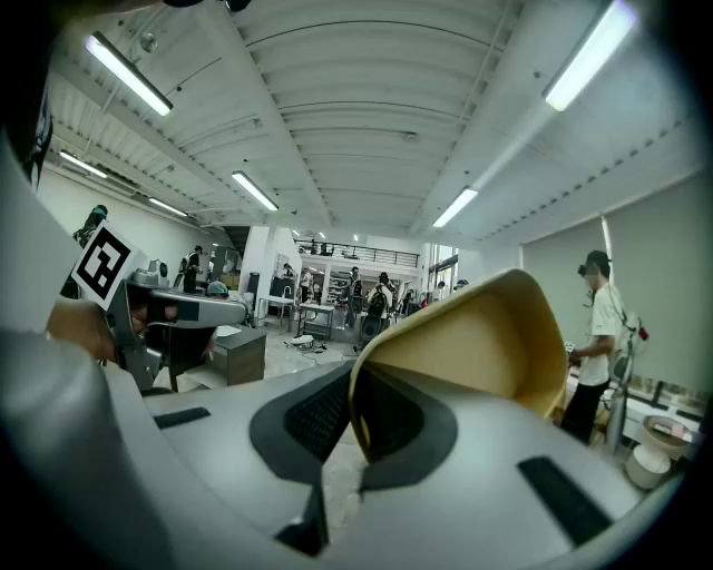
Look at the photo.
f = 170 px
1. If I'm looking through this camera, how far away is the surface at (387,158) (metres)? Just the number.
1.732
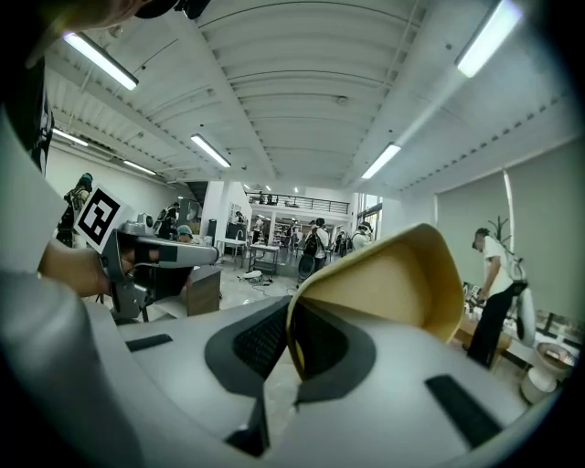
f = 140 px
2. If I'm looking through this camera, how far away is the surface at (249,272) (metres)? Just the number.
2.952
